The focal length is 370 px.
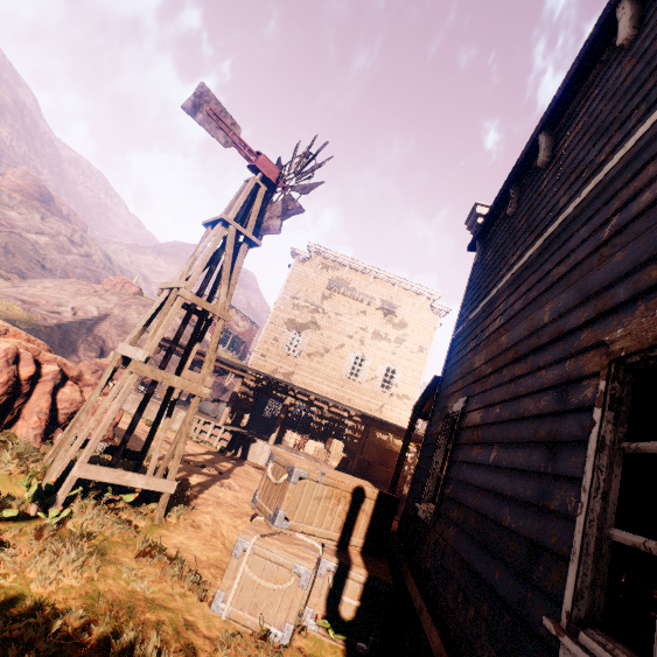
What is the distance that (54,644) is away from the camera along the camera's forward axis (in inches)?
128

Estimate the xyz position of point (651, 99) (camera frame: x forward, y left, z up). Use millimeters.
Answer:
(2723, -2393, 1696)

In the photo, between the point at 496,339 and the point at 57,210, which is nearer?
the point at 496,339

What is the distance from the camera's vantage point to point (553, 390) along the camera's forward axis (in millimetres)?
2812

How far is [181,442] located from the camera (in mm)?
6545

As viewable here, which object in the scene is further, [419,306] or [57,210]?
[57,210]

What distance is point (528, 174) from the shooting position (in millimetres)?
5841

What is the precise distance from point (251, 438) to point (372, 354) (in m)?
9.01

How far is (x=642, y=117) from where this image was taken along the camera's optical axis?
279 centimetres

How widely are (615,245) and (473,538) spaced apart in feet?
8.85

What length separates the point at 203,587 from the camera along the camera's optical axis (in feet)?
14.9

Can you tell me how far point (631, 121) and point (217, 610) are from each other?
626cm

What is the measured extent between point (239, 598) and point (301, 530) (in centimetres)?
115

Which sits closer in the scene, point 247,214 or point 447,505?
point 447,505

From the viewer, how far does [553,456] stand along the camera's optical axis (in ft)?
8.20

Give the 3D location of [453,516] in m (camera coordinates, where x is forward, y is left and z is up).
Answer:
(4.12, -1.36, -2.04)

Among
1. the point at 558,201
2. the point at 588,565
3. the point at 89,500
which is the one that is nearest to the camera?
the point at 588,565

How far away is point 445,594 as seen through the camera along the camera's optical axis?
3.61 meters

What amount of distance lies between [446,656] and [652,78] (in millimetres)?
4693

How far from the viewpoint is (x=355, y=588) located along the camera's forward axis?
4.89 meters

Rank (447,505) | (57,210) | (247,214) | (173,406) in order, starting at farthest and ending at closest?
1. (57,210)
2. (247,214)
3. (173,406)
4. (447,505)

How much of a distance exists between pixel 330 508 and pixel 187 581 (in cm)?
204

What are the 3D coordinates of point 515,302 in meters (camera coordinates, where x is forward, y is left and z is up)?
(4.45, -2.23, 0.31)
